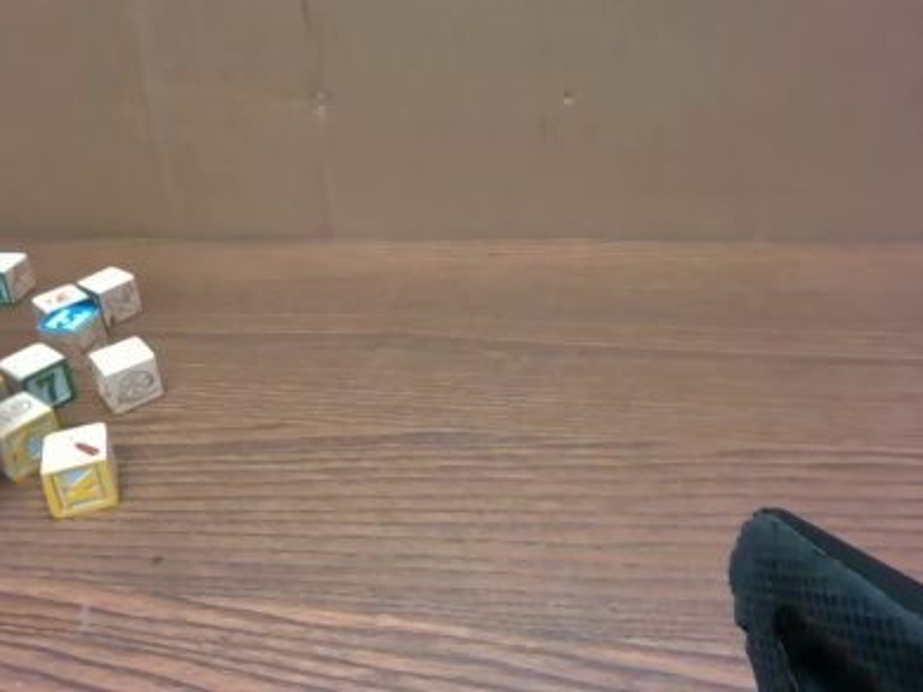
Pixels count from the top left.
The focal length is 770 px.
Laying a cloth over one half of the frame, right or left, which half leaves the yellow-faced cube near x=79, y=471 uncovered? Right
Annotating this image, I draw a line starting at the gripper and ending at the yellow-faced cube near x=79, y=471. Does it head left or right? Left
